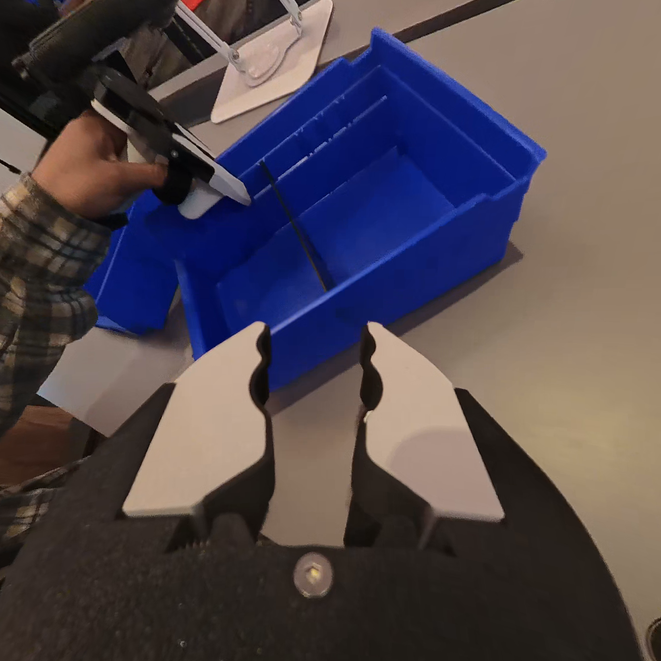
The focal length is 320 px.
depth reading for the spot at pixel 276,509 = 303 millimetres
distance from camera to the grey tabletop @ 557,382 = 234 millimetres
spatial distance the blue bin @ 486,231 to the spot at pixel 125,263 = 425 millimetres
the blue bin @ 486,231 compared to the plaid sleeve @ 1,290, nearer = The blue bin
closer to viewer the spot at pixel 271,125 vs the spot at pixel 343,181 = The spot at pixel 271,125
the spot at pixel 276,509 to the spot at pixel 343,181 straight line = 357 millimetres
